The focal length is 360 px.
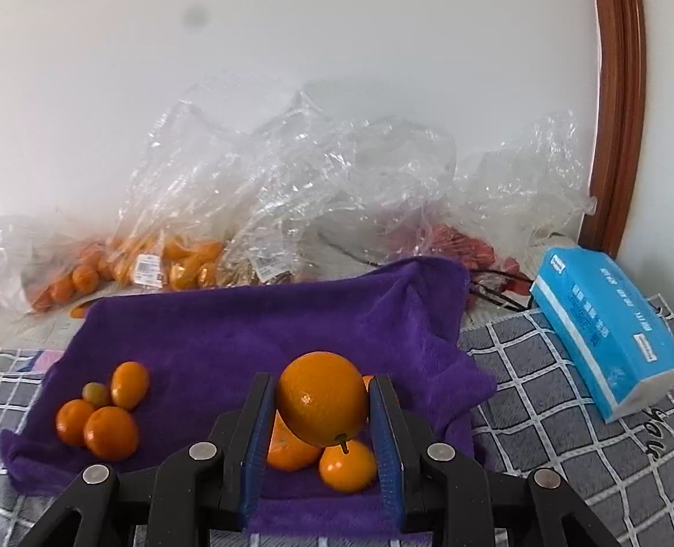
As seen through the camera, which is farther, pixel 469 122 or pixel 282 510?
pixel 469 122

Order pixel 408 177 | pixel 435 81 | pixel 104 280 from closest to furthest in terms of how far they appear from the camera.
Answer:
pixel 408 177 < pixel 435 81 < pixel 104 280

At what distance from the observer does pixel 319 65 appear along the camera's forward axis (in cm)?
37.7

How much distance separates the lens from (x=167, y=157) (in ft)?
1.18

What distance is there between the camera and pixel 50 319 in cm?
35.9

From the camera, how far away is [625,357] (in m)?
0.19

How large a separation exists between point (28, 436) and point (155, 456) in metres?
0.12

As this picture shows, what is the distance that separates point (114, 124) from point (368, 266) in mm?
390

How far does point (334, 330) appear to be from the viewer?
0.32 metres

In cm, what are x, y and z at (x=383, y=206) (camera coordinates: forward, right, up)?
(31.6, 4.2, 6.0)

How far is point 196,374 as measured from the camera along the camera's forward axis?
28.1 cm

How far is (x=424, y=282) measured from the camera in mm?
322

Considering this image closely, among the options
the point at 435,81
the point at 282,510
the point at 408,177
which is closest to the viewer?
the point at 282,510

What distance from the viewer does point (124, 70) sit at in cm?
35.4

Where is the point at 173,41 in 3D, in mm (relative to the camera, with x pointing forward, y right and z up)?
(344, -199, 293)

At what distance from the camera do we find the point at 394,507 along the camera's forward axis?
67mm

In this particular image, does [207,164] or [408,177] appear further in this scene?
[207,164]

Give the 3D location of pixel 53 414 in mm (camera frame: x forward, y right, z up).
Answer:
(213, -237, -115)

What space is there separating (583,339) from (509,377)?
7.2cm

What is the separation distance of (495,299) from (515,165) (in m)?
0.17

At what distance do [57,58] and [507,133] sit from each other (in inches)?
25.26

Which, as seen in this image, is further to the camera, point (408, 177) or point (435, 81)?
point (435, 81)

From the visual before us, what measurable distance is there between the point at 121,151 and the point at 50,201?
6.86 inches
